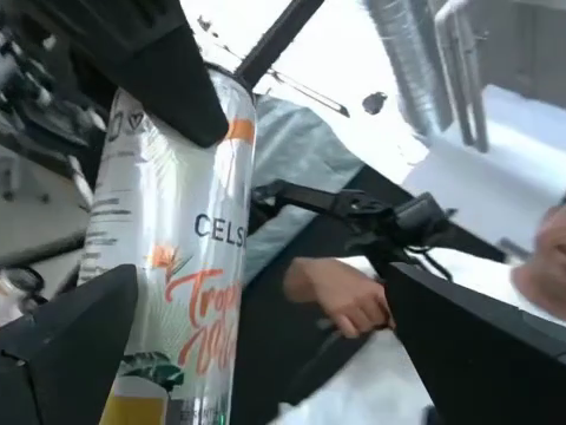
> Euclidean distance, fingertips → the can @ x=182, y=272 (mm)? Answer in a sentence.
That's about 27 mm.
